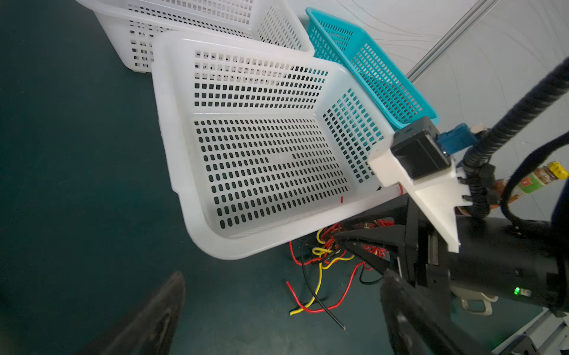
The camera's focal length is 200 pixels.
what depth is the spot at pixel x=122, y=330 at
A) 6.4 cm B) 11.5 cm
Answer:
A
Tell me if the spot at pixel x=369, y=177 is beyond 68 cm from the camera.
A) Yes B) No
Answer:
B
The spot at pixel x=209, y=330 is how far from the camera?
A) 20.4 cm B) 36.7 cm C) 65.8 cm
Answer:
A
